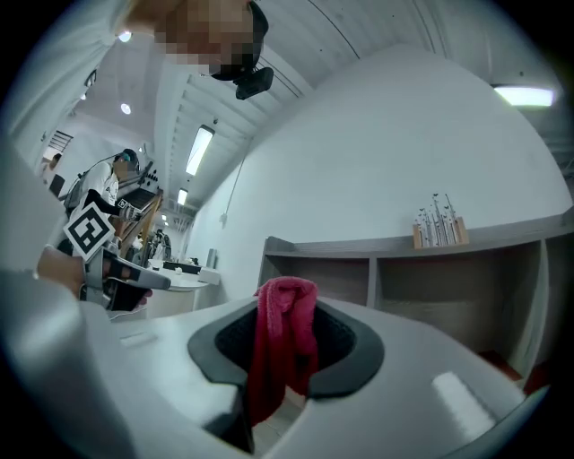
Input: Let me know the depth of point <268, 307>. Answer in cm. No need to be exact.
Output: around 9 centimeters
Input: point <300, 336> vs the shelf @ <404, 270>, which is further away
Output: the shelf @ <404, 270>
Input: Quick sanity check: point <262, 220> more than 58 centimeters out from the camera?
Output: yep
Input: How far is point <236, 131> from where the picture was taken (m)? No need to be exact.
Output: around 1.65 meters
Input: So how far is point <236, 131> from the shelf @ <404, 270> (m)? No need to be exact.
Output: around 2.30 meters
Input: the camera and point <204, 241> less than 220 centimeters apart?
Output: yep
